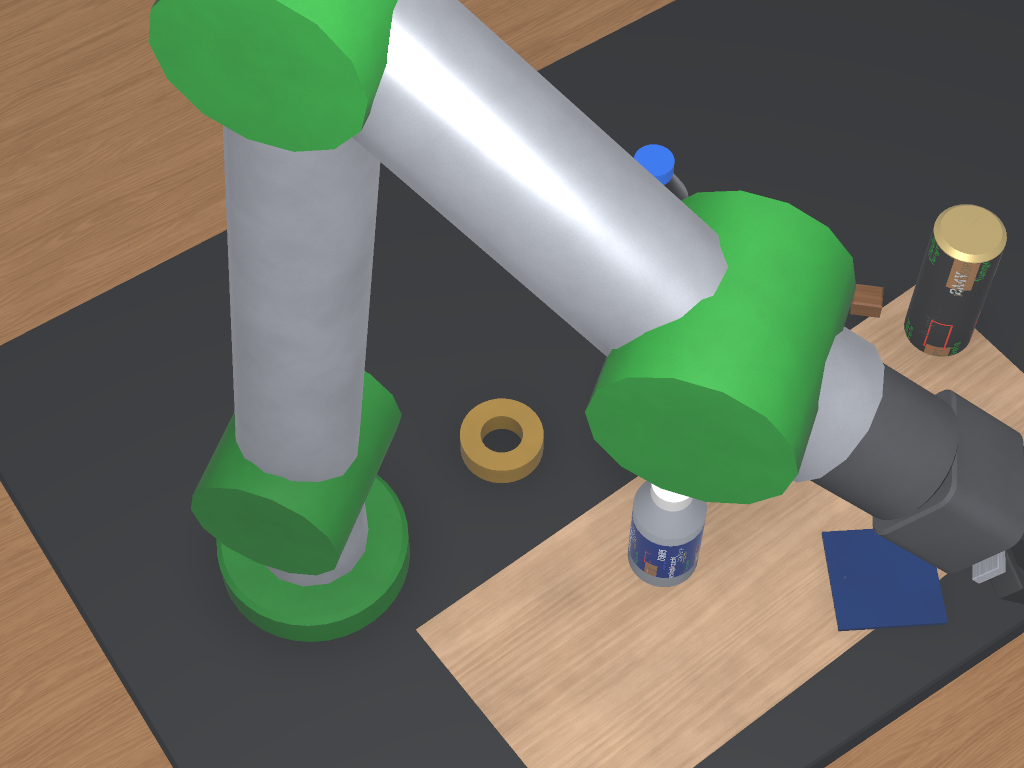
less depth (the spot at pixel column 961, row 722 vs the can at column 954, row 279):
The can at column 954, row 279.
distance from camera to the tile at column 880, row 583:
1.4 m.
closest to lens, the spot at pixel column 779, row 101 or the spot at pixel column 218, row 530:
The spot at pixel column 218, row 530.
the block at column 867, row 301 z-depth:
1.5 m.
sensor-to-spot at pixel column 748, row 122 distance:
1.6 m.
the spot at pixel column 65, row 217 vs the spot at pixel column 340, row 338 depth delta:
1.6 m.
